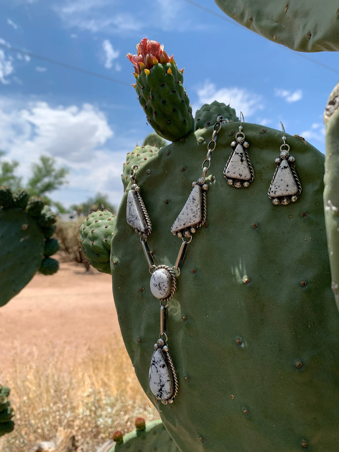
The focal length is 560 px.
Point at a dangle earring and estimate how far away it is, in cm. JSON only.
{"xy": [285, 178], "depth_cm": 32.6}
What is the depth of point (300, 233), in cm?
32.3
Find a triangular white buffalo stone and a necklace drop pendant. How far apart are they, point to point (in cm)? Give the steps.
Triangular white buffalo stone: at (159, 377), depth ≈ 37.6 cm
Necklace drop pendant: at (162, 374), depth ≈ 37.4 cm
Difference across the image ≈ 0.4 cm
Depth difference = 37.6 − 37.4 = 0.2 cm
Distance = √(difference across the image² + depth difference²) = √(0.4² + 0.2²) = 0.4 cm
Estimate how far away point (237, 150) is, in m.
0.345
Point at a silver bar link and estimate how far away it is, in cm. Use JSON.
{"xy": [147, 253], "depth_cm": 39.8}
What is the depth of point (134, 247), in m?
0.415
